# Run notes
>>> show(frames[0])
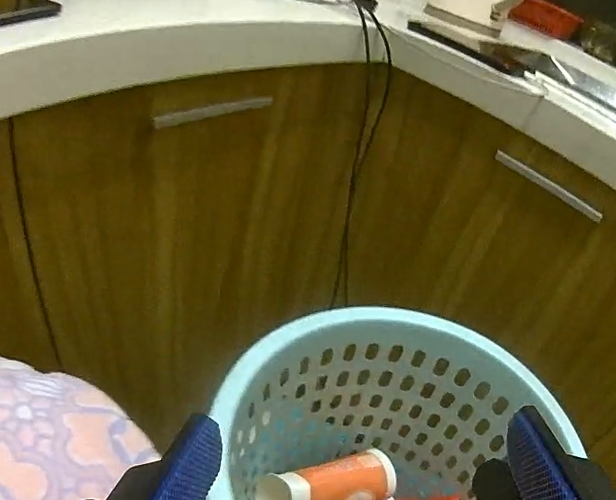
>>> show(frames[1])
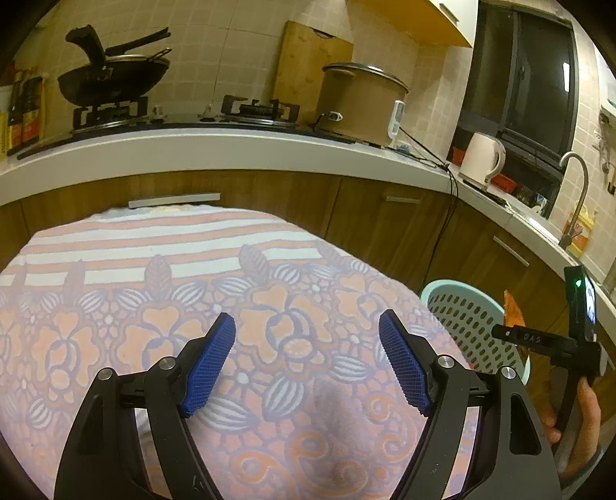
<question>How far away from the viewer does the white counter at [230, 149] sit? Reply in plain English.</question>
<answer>The distance between the lens and the white counter at [230, 149] is 0.289 metres.</answer>
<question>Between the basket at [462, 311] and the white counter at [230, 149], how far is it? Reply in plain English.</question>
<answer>Straight-line distance, the white counter at [230, 149] to the basket at [462, 311]: 0.532 metres.</answer>
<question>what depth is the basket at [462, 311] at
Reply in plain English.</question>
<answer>The scene depth at the basket at [462, 311] is 0.423 metres.</answer>
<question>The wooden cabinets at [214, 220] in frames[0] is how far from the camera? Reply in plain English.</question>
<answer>The distance from the camera to the wooden cabinets at [214, 220] in frames[0] is 0.541 metres.</answer>
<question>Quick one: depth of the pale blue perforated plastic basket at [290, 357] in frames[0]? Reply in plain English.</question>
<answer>The depth of the pale blue perforated plastic basket at [290, 357] in frames[0] is 0.330 metres.</answer>
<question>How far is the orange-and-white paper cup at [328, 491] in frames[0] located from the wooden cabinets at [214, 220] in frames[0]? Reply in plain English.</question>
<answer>The straight-line distance between the orange-and-white paper cup at [328, 491] in frames[0] and the wooden cabinets at [214, 220] in frames[0] is 0.327 metres.</answer>
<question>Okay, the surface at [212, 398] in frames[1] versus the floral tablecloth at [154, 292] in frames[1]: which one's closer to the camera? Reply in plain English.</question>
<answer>The surface at [212, 398] in frames[1] and the floral tablecloth at [154, 292] in frames[1] differ in depth, and the closer of them is the surface at [212, 398] in frames[1].</answer>
